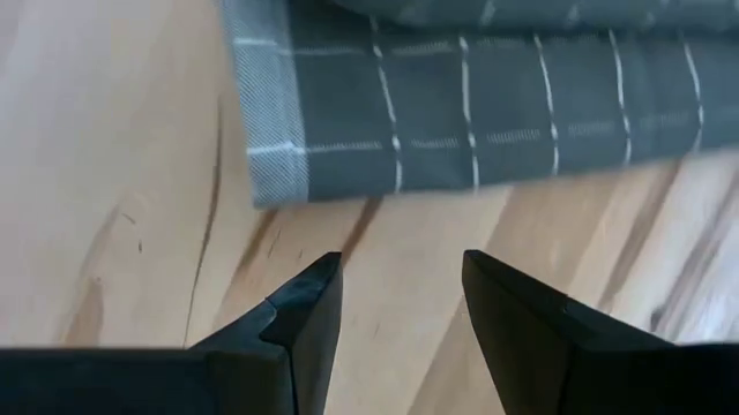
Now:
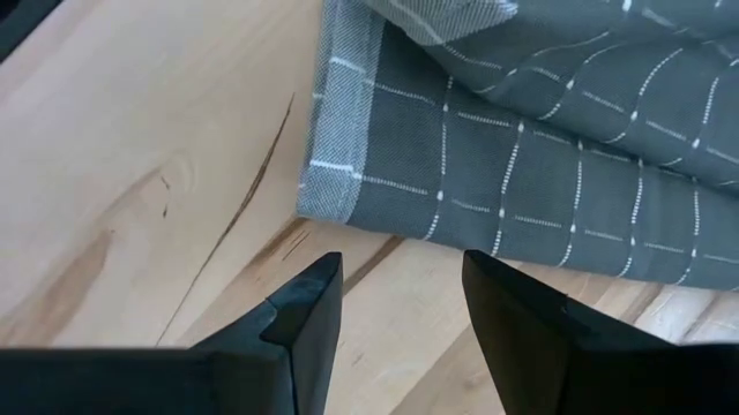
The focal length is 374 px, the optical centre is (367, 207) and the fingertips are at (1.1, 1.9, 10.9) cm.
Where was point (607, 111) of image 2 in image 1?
out of view
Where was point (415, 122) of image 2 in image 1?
[347, 77]
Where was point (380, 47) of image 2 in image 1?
[286, 12]
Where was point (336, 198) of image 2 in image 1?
[287, 180]
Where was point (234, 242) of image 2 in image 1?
[216, 254]
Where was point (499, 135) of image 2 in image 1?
[443, 61]
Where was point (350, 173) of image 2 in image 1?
[292, 150]
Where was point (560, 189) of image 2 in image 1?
[528, 96]
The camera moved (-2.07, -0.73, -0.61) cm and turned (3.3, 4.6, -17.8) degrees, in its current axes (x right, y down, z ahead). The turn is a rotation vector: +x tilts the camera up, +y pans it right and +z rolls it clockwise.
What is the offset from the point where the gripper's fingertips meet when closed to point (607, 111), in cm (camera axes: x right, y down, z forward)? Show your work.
Match in image 1: out of view, so can't triangulate
Estimated depth ≈ 13.5 cm
Right of the camera = (x - centre x) × depth / focal length = (607 - 367) × 13.5 / 374 = 8.7 cm
Down from the camera = (y - centre y) × depth / focal length = (111 - 207) × 13.5 / 374 = -3.5 cm
From the fingertips = (right, down, depth) - fingertips = (8.7, -3.5, 13.5) - (1.1, 1.9, 10.9) = (7.6, -5.4, 2.6) cm
Would the fingertips close on that exact spot? no
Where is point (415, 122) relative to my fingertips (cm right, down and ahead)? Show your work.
Match in image 1: (347, 77)
Lens distortion: small
With the camera's turn undone = (347, 77) rotated by (-3.3, -4.6, 17.8) degrees = (355, 96)
Disparity in x = 355 - 415 = -60 px
Pixels from centre = 355 - 367 = -12 px
Depth = (focal length × move right - pixels from centre × move ahead) / disparity = (374 × (-2.07) - (-12) × (-0.61)) / (-60) = (-774.18 - 7.32) / (-60) = -781.5 / (-60) = 13.0 cm
Right of the camera = (x - centre x) × depth / focal length = (415 - 367) × 13.0 / 374 = 1.7 cm
Down from the camera = (y - centre y) × depth / focal length = (122 - 207) × 13.0 / 374 = -3.0 cm
From the fingertips = (right, down, depth) - fingertips = (1.7, -3.0, 13.0) - (1.1, 1.9, 10.9) = (0.6, -4.9, 2.1) cm
Would the fingertips close on that exact spot? no
